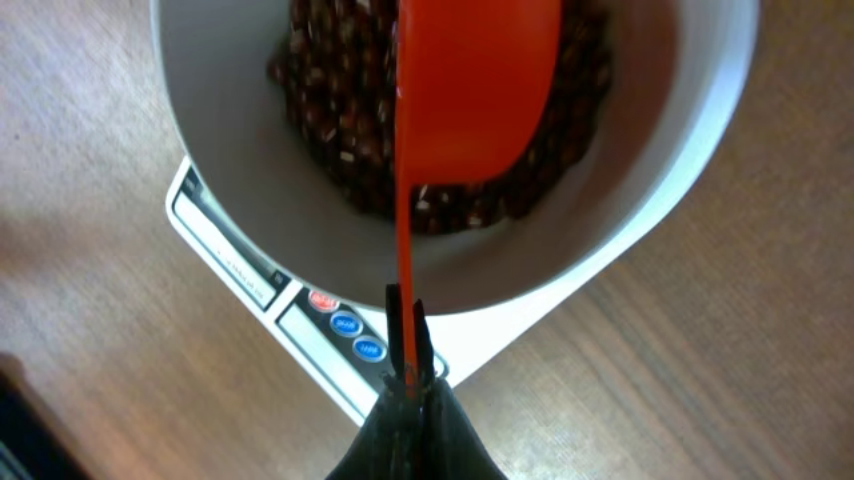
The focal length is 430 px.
Q: lateral offset of the scoop from the end effector's fingertips. I need it in cm. Best guess: 1.2 centimeters right.
How big is the sideways gap from the hand to the white bowl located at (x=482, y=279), and which way? I need it in cm. Something like 1.6 centimeters right.
State whether the white scale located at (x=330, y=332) appears left or right of the gripper. Left!
How far should I advance the hand so its fingertips are level with the white scale? I need it in cm. Close to 8.4 centimeters.
fingertips to the white bowl, forward component along the approach axis only? I need it in cm. About 3.2 centimeters, forward only.
Checking: how far is the scoop from my camera right now? I need it in cm. The depth is 10.0 centimeters.
